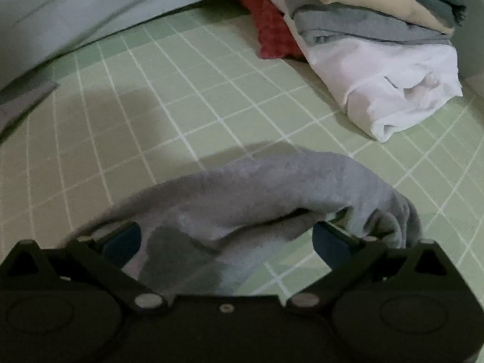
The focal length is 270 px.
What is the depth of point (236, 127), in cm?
23.0
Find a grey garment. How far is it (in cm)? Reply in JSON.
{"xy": [188, 254], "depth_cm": 14.3}
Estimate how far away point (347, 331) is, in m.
0.042
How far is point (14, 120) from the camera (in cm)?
23.8
